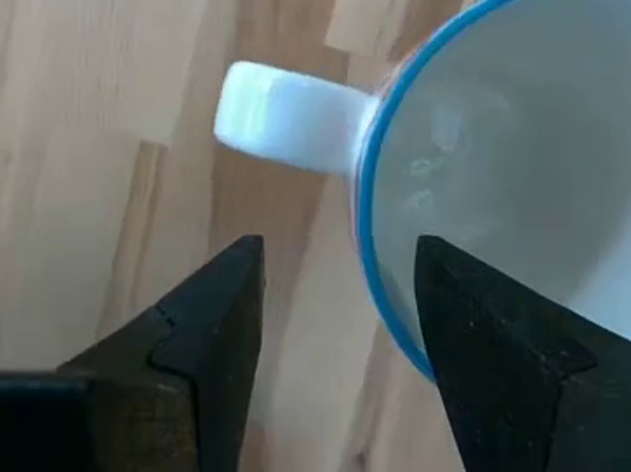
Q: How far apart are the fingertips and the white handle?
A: 0.030 m.
